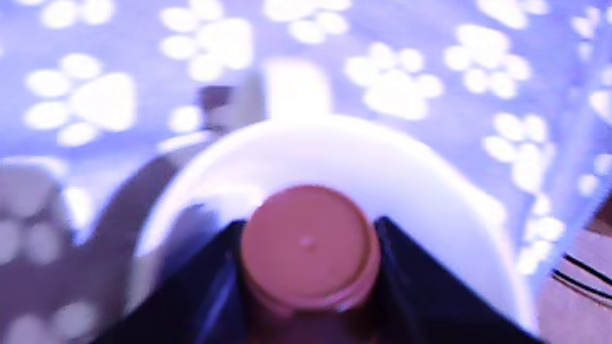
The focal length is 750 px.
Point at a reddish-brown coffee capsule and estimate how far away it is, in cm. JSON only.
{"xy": [311, 245], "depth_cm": 10.6}
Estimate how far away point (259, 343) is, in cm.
11.2
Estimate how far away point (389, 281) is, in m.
0.105
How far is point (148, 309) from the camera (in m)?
0.096
